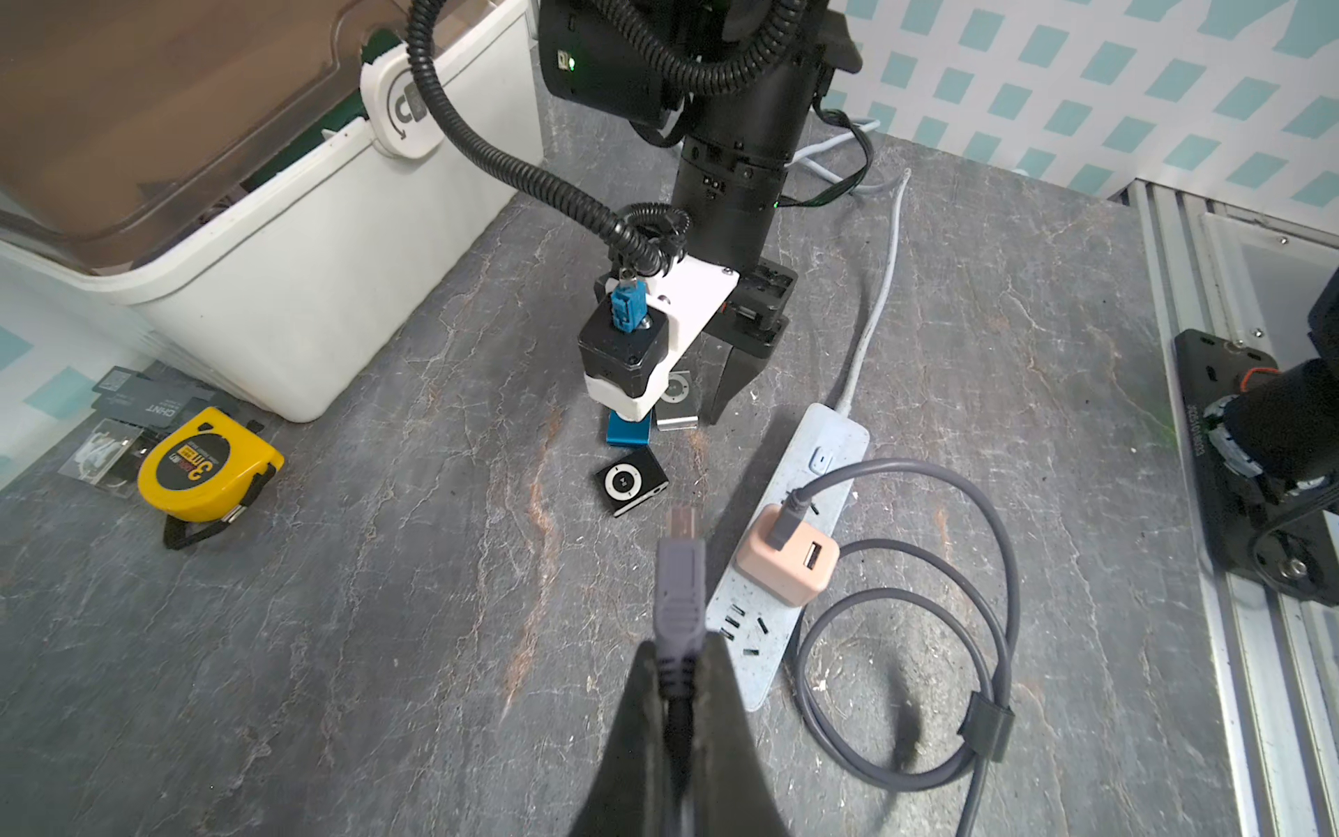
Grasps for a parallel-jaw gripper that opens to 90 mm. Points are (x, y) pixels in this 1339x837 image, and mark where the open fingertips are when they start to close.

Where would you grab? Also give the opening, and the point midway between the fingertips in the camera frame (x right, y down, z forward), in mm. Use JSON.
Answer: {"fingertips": [[143, 506], [290, 498]], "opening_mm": 81, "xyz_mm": [-273, 54, 278]}

